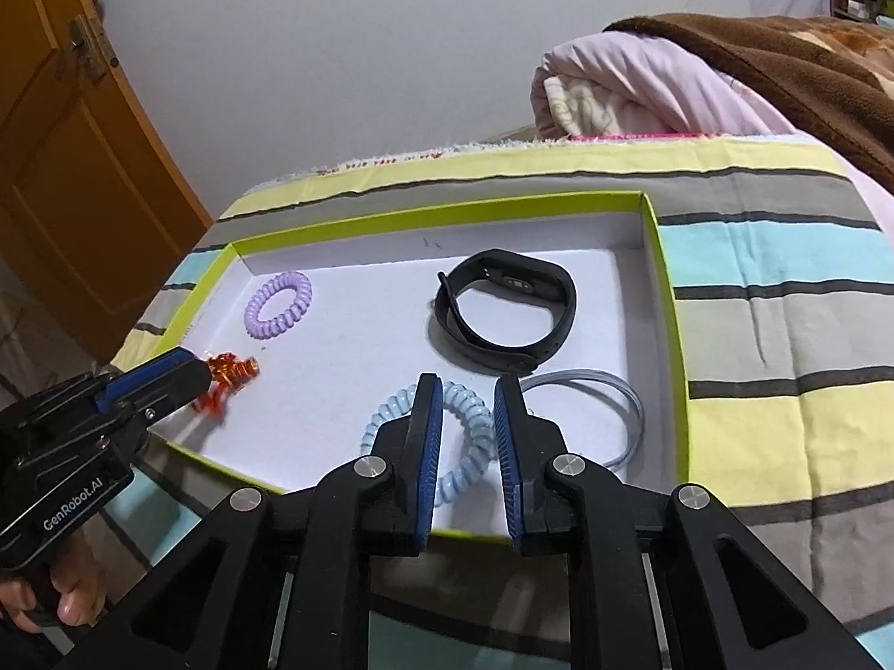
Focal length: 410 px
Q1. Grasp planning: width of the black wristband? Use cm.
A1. 6.3 cm

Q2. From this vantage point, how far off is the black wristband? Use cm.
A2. 18.3 cm

